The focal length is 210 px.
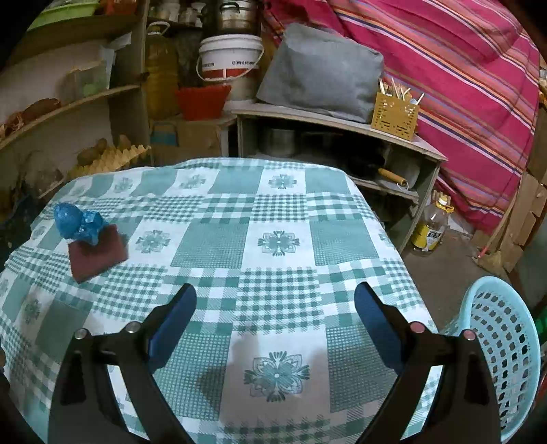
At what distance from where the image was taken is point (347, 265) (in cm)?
22.0

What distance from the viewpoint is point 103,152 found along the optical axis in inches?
24.74

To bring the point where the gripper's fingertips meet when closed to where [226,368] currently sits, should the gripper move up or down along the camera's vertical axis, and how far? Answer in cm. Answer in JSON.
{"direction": "down", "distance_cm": 7.5}

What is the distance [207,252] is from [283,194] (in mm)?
159

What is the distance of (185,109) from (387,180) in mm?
797

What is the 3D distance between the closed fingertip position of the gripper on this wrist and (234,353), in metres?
0.07

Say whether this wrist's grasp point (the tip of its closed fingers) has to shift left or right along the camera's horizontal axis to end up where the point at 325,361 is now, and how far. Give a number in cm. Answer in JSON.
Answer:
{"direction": "right", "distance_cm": 4.0}

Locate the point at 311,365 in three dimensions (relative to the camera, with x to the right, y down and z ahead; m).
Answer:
(0.029, 0.110, 0.136)

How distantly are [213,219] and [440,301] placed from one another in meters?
1.01

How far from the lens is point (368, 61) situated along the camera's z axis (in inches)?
19.53

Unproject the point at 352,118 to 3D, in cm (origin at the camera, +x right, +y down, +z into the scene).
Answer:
(27.4, -37.1, 63.2)

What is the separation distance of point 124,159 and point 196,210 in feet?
1.80

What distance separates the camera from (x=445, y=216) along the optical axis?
795 mm

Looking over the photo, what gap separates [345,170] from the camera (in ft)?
2.44

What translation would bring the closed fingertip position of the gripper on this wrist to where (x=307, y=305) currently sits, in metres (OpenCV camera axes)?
(0.030, 0.038, 0.052)

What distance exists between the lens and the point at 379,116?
1.845ft

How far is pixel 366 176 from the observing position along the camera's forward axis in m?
0.70

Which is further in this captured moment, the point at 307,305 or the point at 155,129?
the point at 155,129

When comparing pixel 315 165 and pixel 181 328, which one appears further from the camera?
pixel 315 165

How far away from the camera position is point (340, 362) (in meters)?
0.14

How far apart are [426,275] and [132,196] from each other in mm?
1160

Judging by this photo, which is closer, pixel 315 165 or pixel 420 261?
pixel 315 165

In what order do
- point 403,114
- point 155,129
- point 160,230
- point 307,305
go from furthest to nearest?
point 155,129
point 403,114
point 160,230
point 307,305

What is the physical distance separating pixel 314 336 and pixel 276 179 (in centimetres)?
27.6

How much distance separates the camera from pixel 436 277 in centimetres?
80.3

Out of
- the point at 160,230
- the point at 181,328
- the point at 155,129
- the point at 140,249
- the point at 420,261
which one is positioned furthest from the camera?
the point at 420,261

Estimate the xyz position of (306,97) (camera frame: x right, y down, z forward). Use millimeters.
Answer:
(118, -470, 676)
